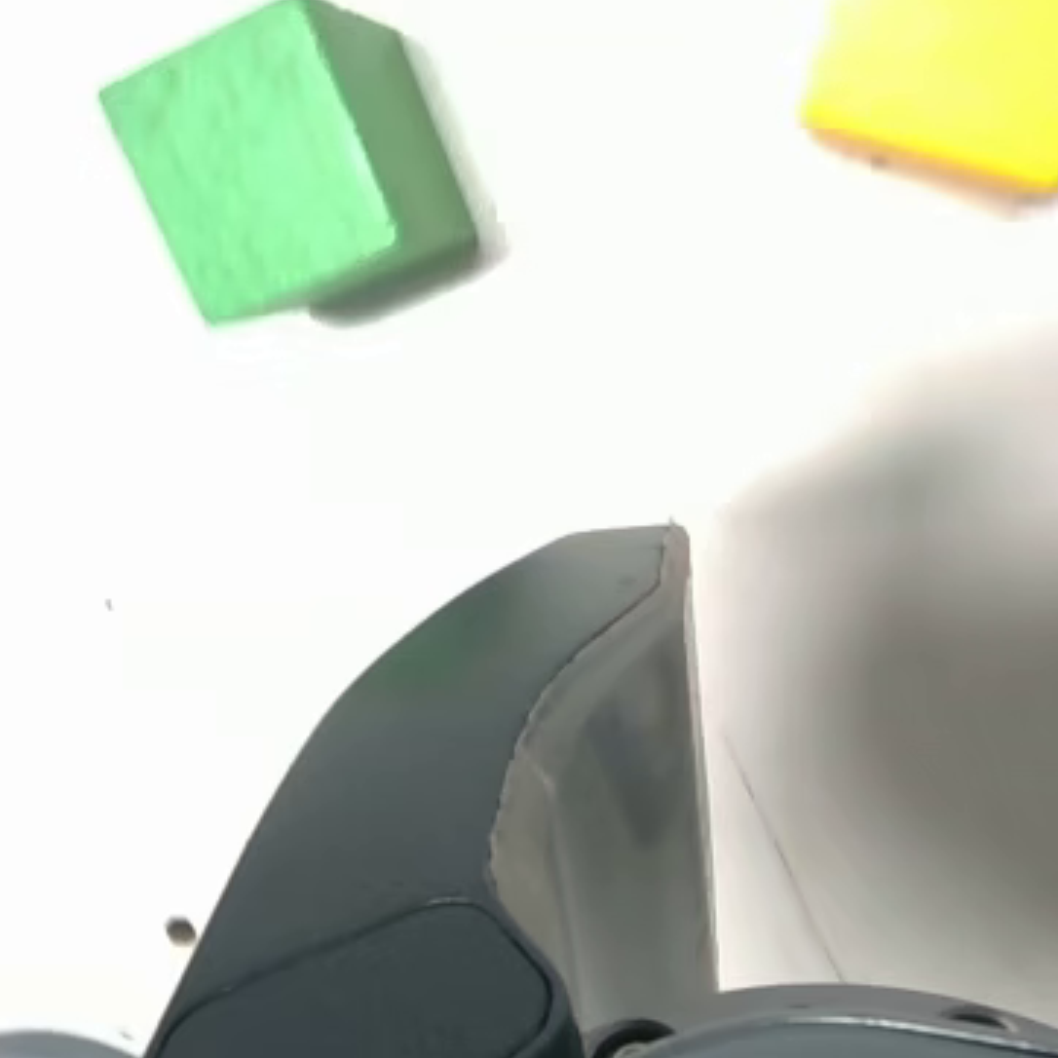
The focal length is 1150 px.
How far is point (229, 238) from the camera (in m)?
0.184
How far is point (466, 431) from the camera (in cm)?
23.2
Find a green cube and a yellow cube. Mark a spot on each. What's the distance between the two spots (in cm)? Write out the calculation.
Green cube: pixel (284, 147), depth ~ 17.8 cm
Yellow cube: pixel (965, 45), depth ~ 16.2 cm
Difference in the image plane ~ 10.3 cm
Depth difference = 17.8 - 16.2 = 1.6 cm
Distance = sqrt(difference in the image plane**2 + depth difference**2) = sqrt(10.3**2 + 1.6**2) = 10.4 cm
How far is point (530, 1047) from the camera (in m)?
0.066
